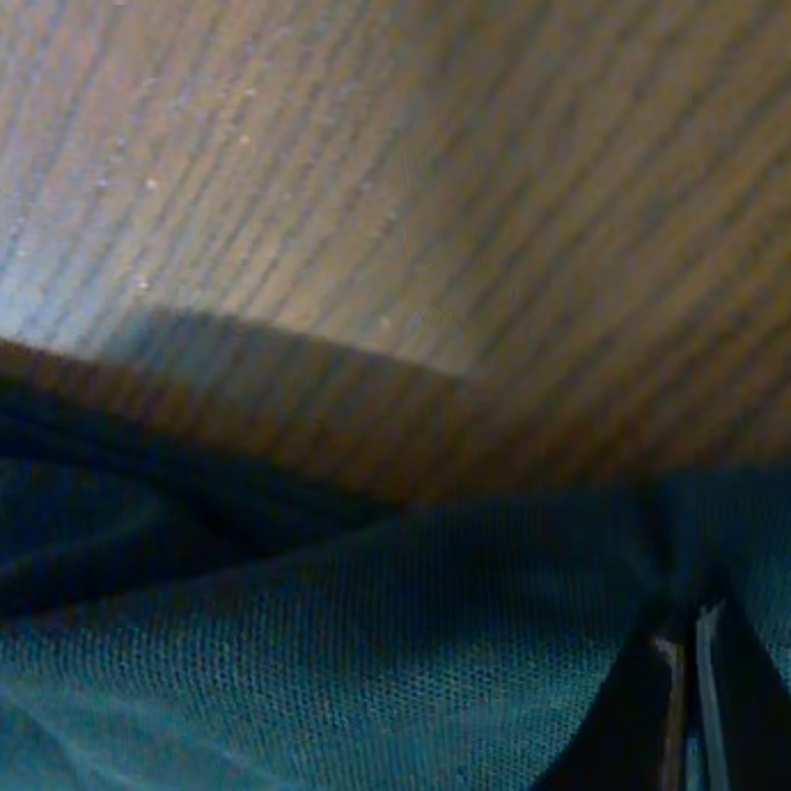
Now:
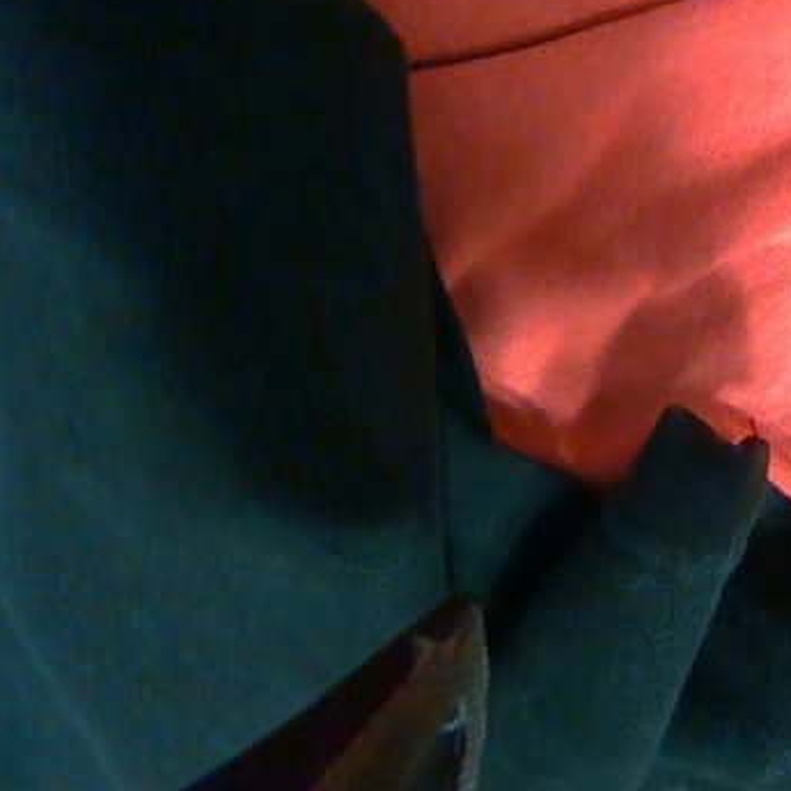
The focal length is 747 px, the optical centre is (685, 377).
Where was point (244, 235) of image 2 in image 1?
out of view
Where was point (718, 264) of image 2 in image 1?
out of view
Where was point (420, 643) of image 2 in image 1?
on the gripper
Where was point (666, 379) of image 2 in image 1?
out of view
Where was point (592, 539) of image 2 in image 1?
out of view
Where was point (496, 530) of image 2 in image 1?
out of view
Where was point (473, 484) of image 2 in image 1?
out of view
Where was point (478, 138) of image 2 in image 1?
out of view
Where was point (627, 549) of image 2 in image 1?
out of view
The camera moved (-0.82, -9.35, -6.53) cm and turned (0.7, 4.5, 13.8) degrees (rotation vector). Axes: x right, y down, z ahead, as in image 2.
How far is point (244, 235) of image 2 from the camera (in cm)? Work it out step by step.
Match in image 1: out of view, so can't triangulate
Depth ≈ 10.0 cm
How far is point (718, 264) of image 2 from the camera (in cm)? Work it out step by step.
Match in image 1: out of view, so can't triangulate
Depth ≈ 11.6 cm
